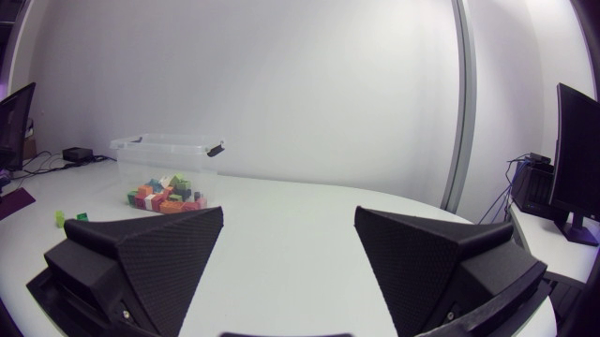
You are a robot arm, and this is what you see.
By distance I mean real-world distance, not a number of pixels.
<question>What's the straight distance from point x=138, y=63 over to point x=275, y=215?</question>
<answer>Roughly 926mm</answer>
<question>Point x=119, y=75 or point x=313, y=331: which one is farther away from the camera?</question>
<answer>Point x=119, y=75</answer>
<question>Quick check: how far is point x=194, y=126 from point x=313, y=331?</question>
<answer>Roughly 803mm</answer>
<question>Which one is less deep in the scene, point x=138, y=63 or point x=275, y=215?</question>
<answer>Point x=275, y=215</answer>
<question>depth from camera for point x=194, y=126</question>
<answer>Roughly 794mm</answer>
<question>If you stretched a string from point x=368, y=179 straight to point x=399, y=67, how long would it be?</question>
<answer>Roughly 473mm</answer>
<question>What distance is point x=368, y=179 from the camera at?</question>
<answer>Roughly 815mm</answer>
